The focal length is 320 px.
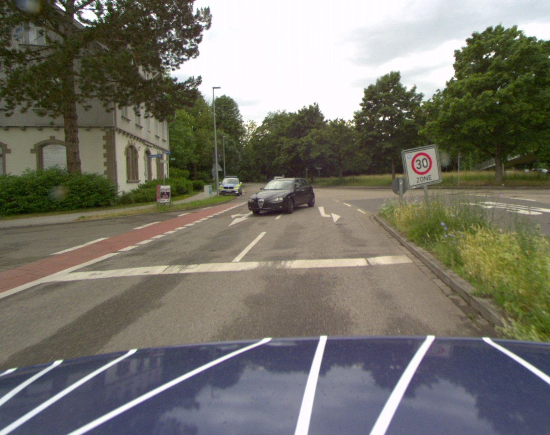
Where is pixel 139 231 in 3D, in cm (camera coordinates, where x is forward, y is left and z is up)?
(1167, 439, -39)

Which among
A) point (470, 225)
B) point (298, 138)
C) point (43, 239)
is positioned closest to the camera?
point (470, 225)

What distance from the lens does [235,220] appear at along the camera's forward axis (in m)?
12.8

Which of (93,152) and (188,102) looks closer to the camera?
(188,102)

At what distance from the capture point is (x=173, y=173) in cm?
3919

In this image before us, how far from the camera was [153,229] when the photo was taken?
11.9 m

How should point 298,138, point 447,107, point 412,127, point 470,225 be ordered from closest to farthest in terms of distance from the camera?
point 470,225 < point 447,107 < point 412,127 < point 298,138

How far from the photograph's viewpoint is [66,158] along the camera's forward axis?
701 inches

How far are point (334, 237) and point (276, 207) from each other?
4100 mm

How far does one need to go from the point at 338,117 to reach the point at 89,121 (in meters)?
29.5

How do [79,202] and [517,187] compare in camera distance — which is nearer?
[79,202]

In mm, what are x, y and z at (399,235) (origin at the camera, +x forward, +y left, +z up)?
(7697, -3161, -453)

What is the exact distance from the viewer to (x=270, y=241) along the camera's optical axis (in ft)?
27.2

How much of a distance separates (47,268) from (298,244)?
206 inches

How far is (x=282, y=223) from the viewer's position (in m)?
11.2

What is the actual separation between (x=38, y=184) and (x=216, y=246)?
12.5 meters

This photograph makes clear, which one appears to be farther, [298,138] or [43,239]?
[298,138]

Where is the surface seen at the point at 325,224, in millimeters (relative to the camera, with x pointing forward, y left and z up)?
(10703, -1767, -214)

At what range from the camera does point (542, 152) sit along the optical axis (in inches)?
849

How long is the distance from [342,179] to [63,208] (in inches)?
1311

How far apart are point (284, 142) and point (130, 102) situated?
141ft

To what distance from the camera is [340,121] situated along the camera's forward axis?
41403 mm

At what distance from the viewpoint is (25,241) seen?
445 inches
